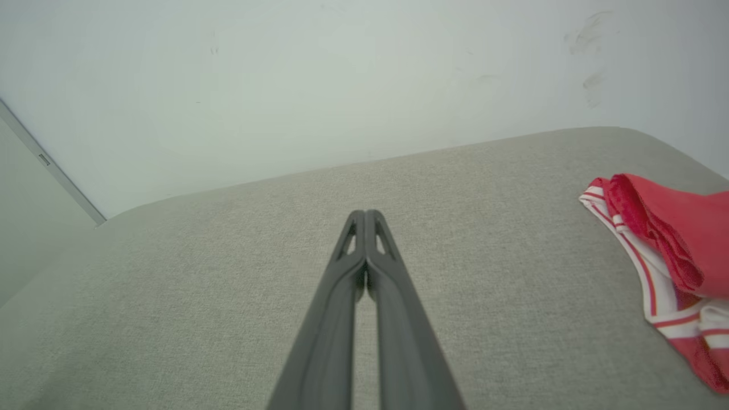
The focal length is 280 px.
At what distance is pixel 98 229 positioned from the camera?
1.974ft

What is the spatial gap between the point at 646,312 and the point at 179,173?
38.42 inches

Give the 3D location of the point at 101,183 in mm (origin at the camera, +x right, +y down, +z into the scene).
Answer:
(-850, -59, 873)

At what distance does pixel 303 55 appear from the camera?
0.579m

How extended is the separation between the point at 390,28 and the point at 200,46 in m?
0.414

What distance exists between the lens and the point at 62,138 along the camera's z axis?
78.7cm

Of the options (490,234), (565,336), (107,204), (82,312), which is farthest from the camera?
(107,204)

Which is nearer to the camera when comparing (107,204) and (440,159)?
(440,159)

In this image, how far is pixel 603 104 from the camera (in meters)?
0.554

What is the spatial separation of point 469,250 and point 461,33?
452 millimetres

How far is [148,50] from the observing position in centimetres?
61.2

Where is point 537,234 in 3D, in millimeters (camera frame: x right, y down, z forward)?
(172, 33, 271)

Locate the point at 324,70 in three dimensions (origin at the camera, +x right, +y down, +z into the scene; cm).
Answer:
(-8.3, -27.9, 59.2)

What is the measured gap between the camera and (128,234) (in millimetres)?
513

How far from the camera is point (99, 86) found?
67.7cm

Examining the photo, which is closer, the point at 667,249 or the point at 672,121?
the point at 667,249

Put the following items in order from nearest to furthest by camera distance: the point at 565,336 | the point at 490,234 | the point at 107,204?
the point at 565,336
the point at 490,234
the point at 107,204

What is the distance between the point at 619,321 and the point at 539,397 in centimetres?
8.6

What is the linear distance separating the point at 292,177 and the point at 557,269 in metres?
0.436

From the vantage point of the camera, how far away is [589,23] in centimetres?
48.2

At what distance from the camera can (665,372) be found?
16.4 centimetres

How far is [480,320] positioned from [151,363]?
12.28 inches

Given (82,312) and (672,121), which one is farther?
(672,121)
